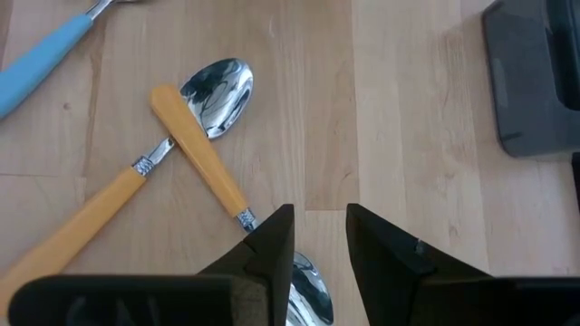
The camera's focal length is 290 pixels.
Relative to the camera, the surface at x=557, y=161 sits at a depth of 336 mm.
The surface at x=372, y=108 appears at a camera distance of 253 mm.
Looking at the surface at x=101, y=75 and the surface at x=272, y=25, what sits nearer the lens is the surface at x=101, y=75.
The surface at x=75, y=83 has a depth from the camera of 176 mm.
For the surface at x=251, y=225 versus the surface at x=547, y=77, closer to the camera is the surface at x=251, y=225.
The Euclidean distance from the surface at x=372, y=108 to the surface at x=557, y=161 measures 256 mm.
